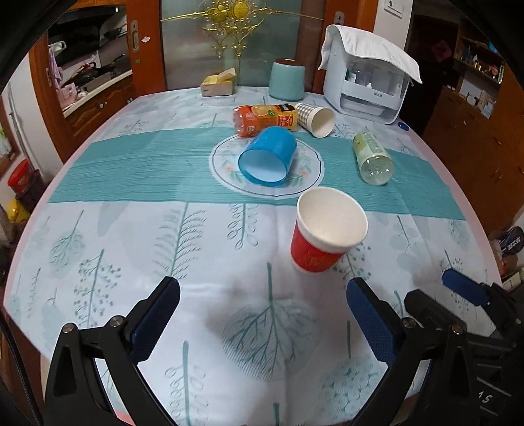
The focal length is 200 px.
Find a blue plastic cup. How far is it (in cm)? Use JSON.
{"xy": [264, 163], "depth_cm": 27.2}
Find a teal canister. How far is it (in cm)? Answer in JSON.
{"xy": [286, 80], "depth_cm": 49.0}
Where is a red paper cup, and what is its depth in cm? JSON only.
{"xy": [331, 222], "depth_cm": 18.4}
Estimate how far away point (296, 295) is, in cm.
20.2
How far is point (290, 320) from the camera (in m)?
0.19
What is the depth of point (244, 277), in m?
0.21
